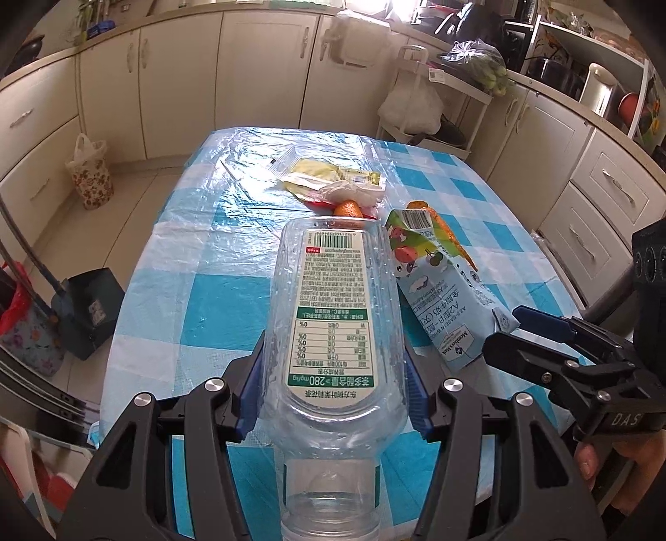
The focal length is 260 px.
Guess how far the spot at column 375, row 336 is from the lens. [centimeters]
around 9.1 centimeters
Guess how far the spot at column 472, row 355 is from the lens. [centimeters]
around 13.5 centimeters
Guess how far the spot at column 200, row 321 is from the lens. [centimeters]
around 14.1 centimeters
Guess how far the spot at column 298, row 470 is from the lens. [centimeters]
around 5.9 centimeters
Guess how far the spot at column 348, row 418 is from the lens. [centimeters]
around 7.3 centimeters
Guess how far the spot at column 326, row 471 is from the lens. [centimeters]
around 5.8 centimeters
